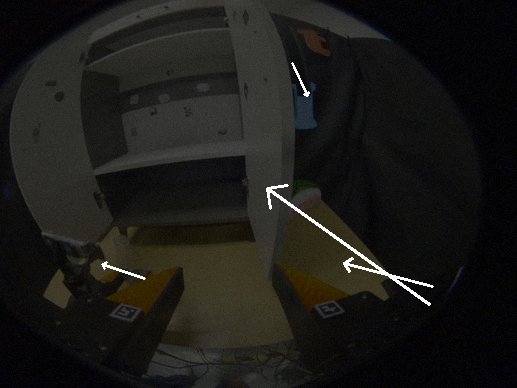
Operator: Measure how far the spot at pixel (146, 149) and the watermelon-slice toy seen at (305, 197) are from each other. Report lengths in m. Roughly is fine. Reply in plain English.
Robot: The spot at pixel (146, 149) and the watermelon-slice toy seen at (305, 197) are 0.66 metres apart.
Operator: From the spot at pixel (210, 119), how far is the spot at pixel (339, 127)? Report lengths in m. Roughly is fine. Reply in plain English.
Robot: The real-world distance between the spot at pixel (210, 119) and the spot at pixel (339, 127) is approximately 0.60 metres.
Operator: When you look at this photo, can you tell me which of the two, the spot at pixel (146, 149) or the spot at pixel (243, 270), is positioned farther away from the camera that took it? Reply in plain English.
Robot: Of the spot at pixel (146, 149) and the spot at pixel (243, 270), the camera is farther from the spot at pixel (146, 149).
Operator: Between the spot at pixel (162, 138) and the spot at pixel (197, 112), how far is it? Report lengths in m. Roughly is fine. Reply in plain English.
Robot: Straight-line distance, the spot at pixel (197, 112) to the spot at pixel (162, 138): 0.19 metres.
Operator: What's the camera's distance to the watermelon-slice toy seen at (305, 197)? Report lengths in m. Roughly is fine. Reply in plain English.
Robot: The watermelon-slice toy seen at (305, 197) lies at roughly 0.59 metres from the camera.
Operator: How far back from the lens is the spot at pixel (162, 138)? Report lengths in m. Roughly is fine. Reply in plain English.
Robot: The distance from the camera to the spot at pixel (162, 138) is 0.58 metres.
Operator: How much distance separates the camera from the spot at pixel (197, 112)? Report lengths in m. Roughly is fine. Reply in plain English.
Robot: The photo places the spot at pixel (197, 112) at a depth of 0.57 metres.
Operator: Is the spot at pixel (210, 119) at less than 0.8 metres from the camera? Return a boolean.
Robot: True
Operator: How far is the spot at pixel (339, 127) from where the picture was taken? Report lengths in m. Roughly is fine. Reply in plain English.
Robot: In camera coordinates, the spot at pixel (339, 127) has a depth of 0.73 metres.
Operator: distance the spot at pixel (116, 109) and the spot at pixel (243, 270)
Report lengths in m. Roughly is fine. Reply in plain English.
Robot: distance from the spot at pixel (116, 109) to the spot at pixel (243, 270) is roughly 0.83 metres
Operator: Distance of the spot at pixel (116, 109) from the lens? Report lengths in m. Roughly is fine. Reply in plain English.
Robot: Measured from the camera, the spot at pixel (116, 109) is 0.43 metres away.
